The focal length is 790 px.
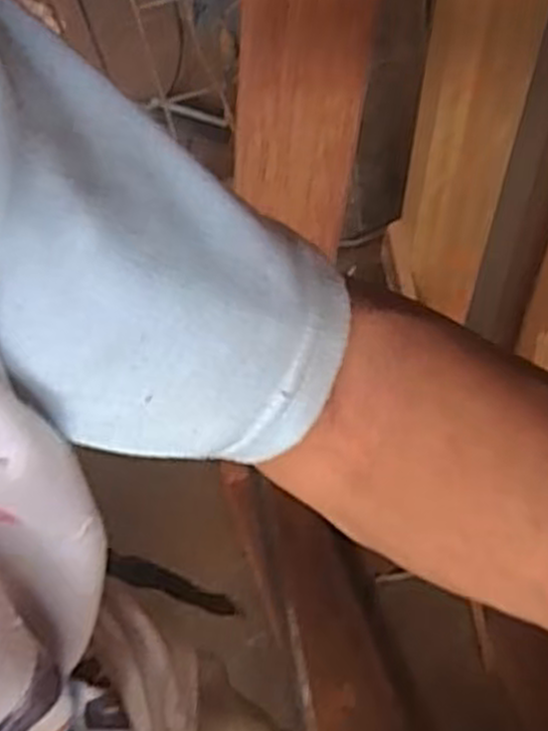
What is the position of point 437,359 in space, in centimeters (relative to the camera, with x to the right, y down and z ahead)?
(5.4, -0.3, 26.0)

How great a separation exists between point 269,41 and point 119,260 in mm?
617

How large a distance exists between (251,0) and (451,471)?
2.004 feet

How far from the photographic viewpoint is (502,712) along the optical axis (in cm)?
119.5

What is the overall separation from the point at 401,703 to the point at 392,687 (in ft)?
0.080

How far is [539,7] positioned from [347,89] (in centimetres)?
22.5

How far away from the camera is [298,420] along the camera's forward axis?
259mm

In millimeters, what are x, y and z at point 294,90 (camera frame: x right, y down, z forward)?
(21, -287, 801)

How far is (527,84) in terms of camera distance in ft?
2.790

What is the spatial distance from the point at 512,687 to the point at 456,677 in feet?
0.273

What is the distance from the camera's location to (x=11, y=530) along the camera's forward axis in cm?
27.9

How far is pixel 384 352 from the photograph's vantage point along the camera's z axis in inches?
10.38

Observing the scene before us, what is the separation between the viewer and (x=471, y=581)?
27.6 centimetres

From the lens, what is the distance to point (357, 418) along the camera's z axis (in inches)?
10.73

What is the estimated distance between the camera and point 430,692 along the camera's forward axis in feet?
4.020

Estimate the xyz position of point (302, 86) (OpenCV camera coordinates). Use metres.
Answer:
(0.029, -0.290, 0.796)

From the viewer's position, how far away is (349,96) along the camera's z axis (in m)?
0.802
